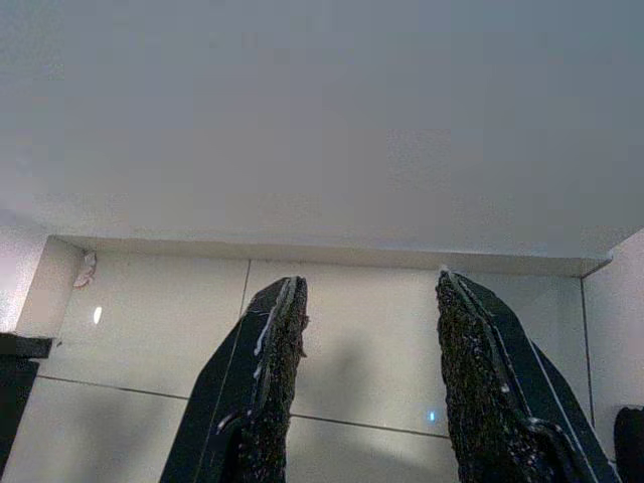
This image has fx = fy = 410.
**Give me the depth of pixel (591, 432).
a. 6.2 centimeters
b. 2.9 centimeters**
a

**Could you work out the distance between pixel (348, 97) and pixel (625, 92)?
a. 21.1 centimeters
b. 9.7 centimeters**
a

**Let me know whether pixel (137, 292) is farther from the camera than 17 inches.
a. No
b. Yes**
b

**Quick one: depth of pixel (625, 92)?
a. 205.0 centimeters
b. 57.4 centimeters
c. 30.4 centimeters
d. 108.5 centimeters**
c

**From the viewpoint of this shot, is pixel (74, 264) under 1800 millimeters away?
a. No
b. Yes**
b

